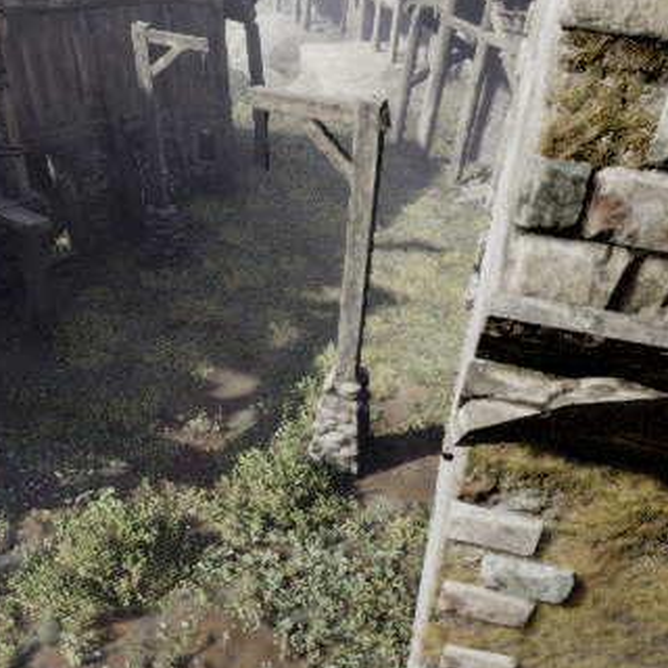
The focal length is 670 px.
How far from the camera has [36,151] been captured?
50.0 feet

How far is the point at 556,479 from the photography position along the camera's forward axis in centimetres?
453

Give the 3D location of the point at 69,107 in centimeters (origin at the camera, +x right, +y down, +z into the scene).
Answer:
(-563, -467, 1596)

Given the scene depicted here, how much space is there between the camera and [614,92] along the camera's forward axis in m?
3.42

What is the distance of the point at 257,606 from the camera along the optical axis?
295 inches

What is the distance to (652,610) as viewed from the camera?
4.91 m

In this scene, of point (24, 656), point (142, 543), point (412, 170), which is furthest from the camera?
point (412, 170)

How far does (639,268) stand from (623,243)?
204 millimetres

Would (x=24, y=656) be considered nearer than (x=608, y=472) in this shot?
No

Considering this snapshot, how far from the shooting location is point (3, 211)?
11742 mm

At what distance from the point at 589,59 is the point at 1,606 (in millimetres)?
8348

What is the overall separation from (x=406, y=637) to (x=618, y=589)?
298 centimetres

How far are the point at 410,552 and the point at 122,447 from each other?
5.09m

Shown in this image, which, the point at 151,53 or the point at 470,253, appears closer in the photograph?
the point at 151,53

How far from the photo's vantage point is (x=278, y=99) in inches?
315

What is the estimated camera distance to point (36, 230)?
11.6 meters

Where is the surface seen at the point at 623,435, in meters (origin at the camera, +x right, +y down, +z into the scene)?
(1.70, 0.60, 3.78)

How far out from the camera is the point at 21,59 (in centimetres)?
1472

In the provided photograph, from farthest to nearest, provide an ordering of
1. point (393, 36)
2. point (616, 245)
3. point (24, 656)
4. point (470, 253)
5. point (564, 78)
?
point (393, 36) > point (470, 253) > point (24, 656) > point (616, 245) > point (564, 78)

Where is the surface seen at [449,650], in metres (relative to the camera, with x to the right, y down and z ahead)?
(1.06, 2.89, 5.63)

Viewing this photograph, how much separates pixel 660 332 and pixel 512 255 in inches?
53.3

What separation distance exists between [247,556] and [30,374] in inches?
243

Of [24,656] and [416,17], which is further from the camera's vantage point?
[416,17]
